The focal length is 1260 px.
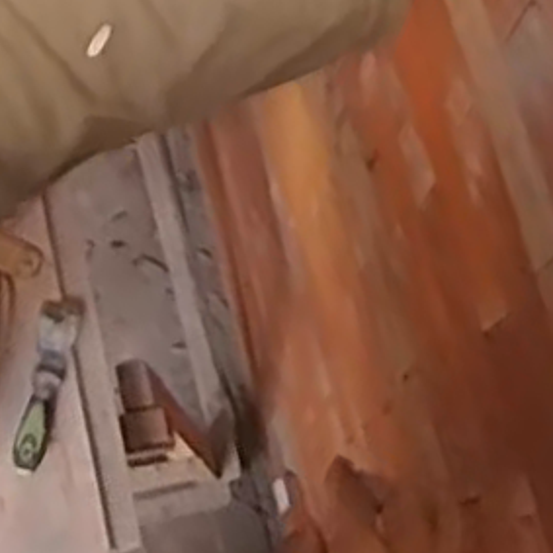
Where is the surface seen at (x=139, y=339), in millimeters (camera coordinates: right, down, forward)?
(-267, 122, 2446)

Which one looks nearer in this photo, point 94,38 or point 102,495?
point 94,38

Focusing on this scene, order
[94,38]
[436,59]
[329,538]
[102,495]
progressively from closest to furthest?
[94,38]
[329,538]
[436,59]
[102,495]

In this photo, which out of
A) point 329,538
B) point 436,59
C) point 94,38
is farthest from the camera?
point 436,59

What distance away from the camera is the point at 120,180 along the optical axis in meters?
2.501

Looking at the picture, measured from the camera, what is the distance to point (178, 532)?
2.199 m

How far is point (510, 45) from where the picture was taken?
70.7 cm

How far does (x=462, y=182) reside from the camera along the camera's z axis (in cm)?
85.0

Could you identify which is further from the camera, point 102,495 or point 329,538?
point 102,495

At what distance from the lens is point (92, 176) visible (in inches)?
98.61

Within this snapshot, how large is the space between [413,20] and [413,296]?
0.844ft

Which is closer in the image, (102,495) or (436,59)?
(436,59)

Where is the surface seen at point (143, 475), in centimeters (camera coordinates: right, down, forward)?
(-18.7, 27.9, 176.8)

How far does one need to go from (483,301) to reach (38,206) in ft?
2.255

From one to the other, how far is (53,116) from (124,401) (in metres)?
1.047

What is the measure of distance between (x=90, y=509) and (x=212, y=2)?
1019 mm

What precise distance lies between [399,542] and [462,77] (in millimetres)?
337

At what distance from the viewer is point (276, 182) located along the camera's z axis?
1582 mm

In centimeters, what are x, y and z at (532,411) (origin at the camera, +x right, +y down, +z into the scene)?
(16.0, 8.4, 81.7)

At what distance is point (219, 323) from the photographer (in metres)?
2.406

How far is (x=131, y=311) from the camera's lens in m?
2.465

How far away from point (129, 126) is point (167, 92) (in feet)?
0.053

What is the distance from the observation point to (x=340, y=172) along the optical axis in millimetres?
1210
